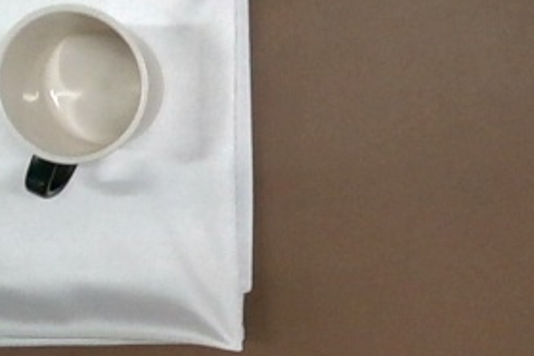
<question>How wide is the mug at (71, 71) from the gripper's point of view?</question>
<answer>9.9 cm</answer>
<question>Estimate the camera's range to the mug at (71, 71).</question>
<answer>52.3 cm</answer>
